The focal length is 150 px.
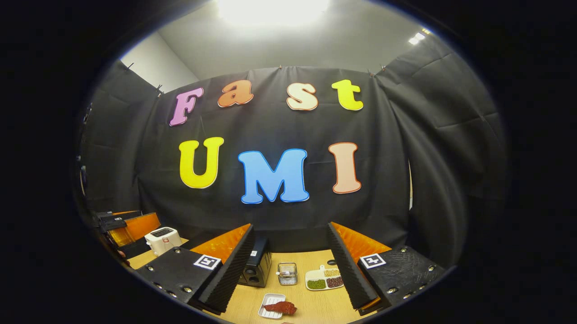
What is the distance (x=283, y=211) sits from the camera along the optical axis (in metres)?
0.680

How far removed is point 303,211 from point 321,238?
206mm

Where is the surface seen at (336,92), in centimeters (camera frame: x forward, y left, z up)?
(76.8, -29.3, 51.8)

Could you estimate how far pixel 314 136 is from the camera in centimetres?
72.7

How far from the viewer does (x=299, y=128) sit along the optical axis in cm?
73.3

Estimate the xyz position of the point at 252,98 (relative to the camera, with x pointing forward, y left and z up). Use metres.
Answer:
(0.746, 0.222, 0.446)

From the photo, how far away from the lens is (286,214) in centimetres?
67.8

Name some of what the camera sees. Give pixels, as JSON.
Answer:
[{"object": "small white tray", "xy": [263, 312]}, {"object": "small glass container", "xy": [287, 273]}, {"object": "wooden table", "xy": [311, 301]}]

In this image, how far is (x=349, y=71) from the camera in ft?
2.642

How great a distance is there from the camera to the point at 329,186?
2.291 feet

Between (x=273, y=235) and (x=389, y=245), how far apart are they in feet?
2.268

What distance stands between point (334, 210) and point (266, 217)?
350mm

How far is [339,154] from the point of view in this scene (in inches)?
28.25

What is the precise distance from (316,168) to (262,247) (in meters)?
0.483

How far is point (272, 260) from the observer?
0.572 meters

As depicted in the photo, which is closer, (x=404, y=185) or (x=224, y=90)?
(x=404, y=185)
